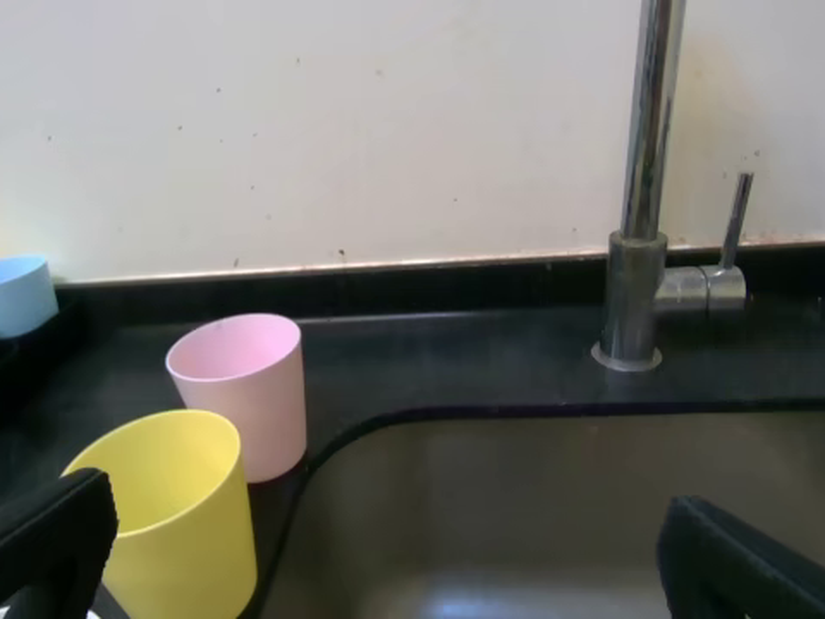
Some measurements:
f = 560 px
By how much, and which way, is the pink cup located at (234, 360) off to the side of the gripper (inches)?
Answer: Just about 3.8 inches to the left.
Which gripper-frame move puts the fingers right at the yellow cup located at (179, 566) (inches)?
Answer: 3.2 inches to the left, 4.5 inches down and 2.9 inches forward.
Tell me if the tap is further right than the fingers. Answer yes or no.
Answer: Yes.
